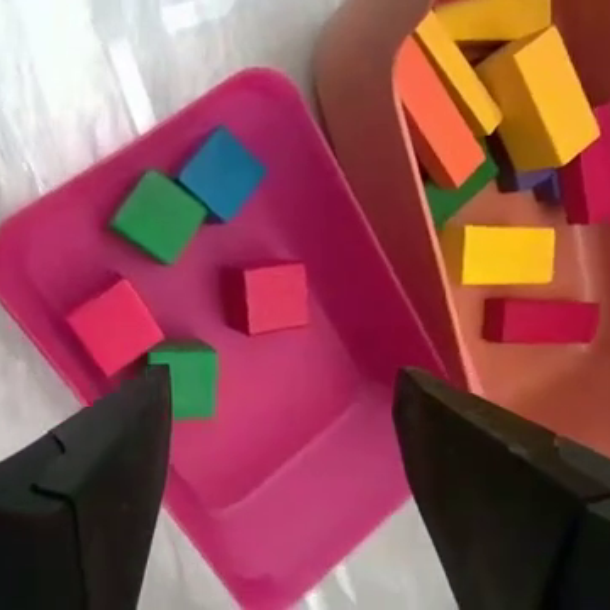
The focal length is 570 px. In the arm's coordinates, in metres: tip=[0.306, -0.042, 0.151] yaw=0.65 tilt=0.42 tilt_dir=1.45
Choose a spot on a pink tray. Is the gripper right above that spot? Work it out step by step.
Pink tray: pixel (26, 255)
Spot straight below the gripper: (163, 334)
Gap right in the image ~ -0.054 m
Gap up in the image ~ 0.033 m
Image right, in the arm's axes = (cos(yaw), sin(yaw)) = (cos(0.65), sin(0.65)) = (0.796, 0.605)
Image up, in the arm's axes = (-sin(yaw), cos(yaw)) = (-0.605, 0.796)
Move = gap right * image right + gap up * image up = -0.054 * (0.796, 0.605) + 0.033 * (-0.605, 0.796) = (-0.063, -0.006) m
New position = tip + move = (0.306, -0.042) + (-0.063, -0.006) = (0.243, -0.048) m
Length of the move = sqrt((-0.063)**2 + (-0.006)**2) = 0.063 m
Lined up (within 0.02 m)? 0.063 >= 0.02, so no
